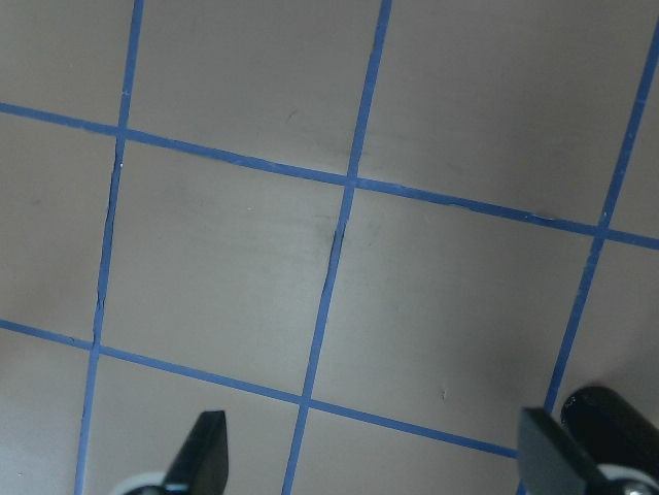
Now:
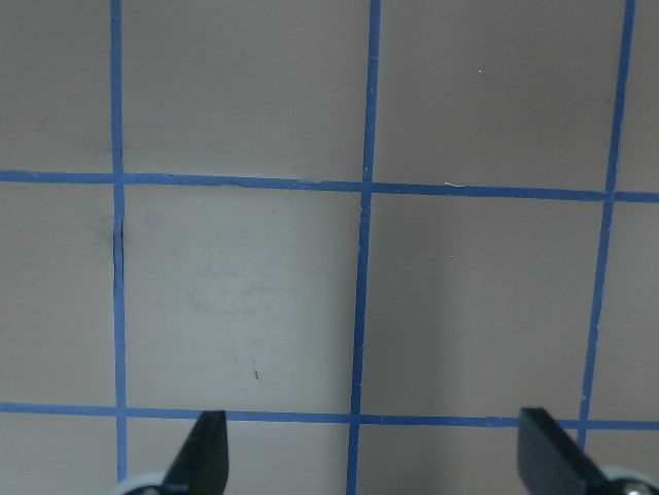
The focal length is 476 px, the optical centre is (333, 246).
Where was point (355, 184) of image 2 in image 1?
[589, 227]
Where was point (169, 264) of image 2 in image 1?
[381, 272]
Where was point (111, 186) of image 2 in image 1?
[342, 187]
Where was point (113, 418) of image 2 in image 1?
[297, 406]
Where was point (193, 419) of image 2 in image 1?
[371, 422]
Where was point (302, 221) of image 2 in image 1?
[524, 254]
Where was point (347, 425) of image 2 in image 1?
[522, 462]
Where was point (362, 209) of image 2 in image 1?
[591, 254]
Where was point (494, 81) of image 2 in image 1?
out of view
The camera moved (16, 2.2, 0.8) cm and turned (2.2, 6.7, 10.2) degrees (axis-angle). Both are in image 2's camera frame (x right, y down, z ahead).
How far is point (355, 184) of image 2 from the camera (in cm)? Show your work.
In image 1: (589, 227)
Lens distortion: small
Corrected for the turn = (589, 227) rotated by (-2.2, -6.7, -10.2) degrees = (516, 208)
Parallax in x = 516 − 355 = 161 px
Pixels from centre = 516 − 333 = 183 px
Depth = (focal length × move right − pixels from centre × move ahead) / parallax = (476 × 16 − 183 × 0.8) / 161 = (7616 − 146.4) / 161 = 7469.6 / 161 = 46.4 cm
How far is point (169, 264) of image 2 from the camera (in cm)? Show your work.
In image 1: (381, 272)
Lens distortion: small
Corrected for the turn = (381, 272) rotated by (-2.2, -6.7, -10.2) degrees = (331, 286)
Parallax in x = 331 − 169 = 162 px
Pixels from centre = 331 − 333 = -2 px
Depth = (focal length × move right − pixels from centre × move ahead) / parallax = (476 × 16 − (-2) × 0.8) / 162 = (7616 − (-1.6)) / 162 = 7617.6 / 162 = 47.0 cm
